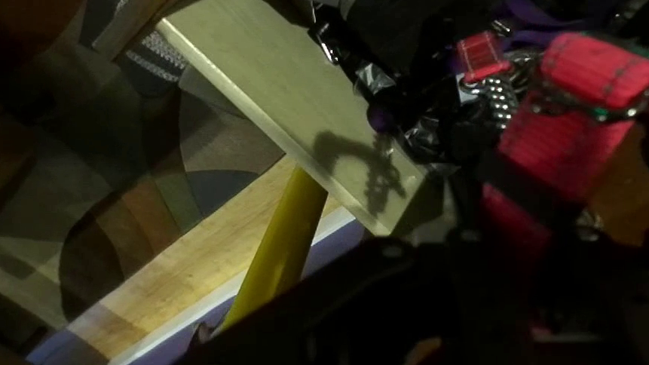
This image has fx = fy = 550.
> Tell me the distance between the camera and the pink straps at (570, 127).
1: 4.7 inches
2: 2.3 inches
1
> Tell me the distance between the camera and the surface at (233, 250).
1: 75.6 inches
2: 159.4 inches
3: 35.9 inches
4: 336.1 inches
1
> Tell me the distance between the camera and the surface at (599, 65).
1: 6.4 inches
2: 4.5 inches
2
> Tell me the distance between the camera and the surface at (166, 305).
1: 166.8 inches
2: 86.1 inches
2
